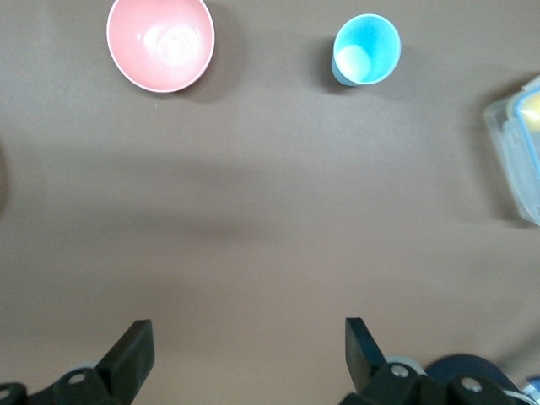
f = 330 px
how far ahead along the gripper direction is the pink plate seen at <160, 40> 31.5 cm
What move in the plane normal to the approach direction makes the tool tip face the pink plate seen at <160, 40> head-on? 14.0 cm left and 25.1 cm up
